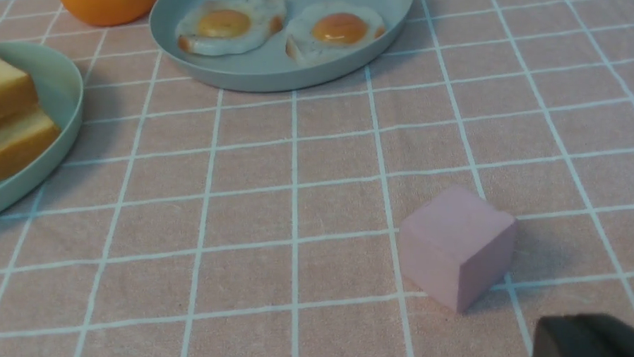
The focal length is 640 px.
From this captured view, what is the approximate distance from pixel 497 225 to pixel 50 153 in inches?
9.88

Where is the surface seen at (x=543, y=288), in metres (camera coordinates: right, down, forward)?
(0.100, 0.049, 0.280)

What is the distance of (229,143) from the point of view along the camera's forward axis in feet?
1.267

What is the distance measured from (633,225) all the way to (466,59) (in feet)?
0.544

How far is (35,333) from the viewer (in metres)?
0.296

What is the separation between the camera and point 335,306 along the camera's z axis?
28.7cm

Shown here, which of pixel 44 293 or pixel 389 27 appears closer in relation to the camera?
pixel 44 293

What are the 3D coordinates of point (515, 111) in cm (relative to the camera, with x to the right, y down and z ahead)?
(11.6, -3.9, 37.5)

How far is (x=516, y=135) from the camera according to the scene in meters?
0.360

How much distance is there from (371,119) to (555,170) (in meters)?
0.110

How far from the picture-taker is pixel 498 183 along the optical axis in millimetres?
333

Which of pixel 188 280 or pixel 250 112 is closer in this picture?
pixel 188 280

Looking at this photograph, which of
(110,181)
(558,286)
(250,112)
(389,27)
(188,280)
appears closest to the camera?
(558,286)

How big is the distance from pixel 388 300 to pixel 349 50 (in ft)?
0.659

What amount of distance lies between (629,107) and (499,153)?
8.4 centimetres

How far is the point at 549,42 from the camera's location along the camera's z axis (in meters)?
0.425

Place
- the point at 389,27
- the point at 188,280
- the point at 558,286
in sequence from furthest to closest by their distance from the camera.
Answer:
the point at 389,27 > the point at 188,280 > the point at 558,286

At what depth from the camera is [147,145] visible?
39.5 cm

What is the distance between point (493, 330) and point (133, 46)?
34.7 cm

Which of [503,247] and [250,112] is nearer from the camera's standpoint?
[503,247]

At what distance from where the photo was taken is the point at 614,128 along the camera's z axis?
0.354 metres

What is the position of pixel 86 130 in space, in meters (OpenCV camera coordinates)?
(-0.147, -0.031, 0.414)

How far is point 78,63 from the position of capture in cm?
47.9
